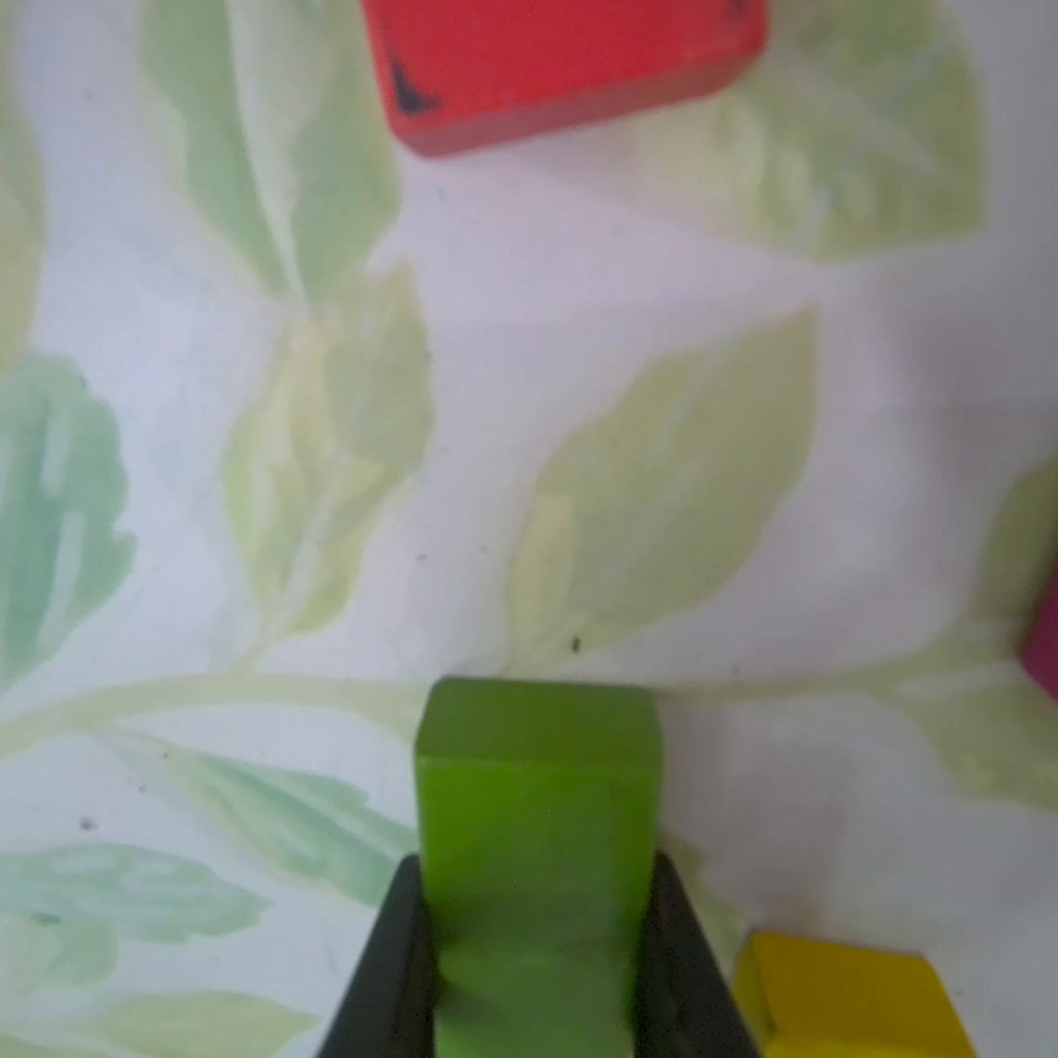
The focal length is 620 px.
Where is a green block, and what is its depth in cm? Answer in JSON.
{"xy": [533, 759], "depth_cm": 7.4}
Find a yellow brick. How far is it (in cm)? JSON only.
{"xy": [829, 1001], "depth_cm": 9.1}
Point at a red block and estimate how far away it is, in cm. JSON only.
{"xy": [521, 41], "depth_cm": 4.8}
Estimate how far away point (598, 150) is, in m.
0.062
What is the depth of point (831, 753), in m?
0.087
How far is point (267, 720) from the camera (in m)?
0.091
